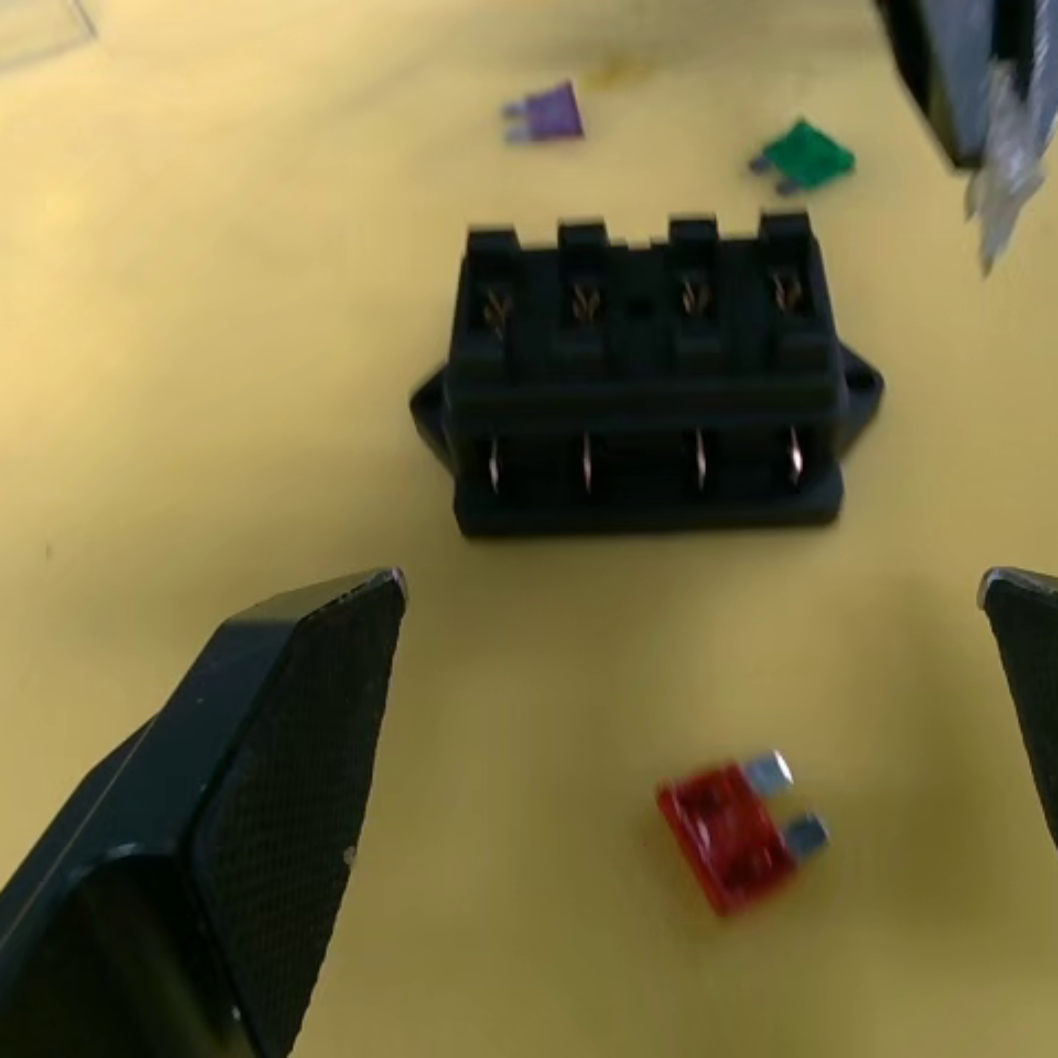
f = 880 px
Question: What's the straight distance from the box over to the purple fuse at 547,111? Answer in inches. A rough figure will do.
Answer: about 4 inches

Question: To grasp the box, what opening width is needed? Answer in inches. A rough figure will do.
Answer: about 2 inches

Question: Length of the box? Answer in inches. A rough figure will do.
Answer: about 3 inches

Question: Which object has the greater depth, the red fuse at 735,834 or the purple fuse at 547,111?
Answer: the purple fuse

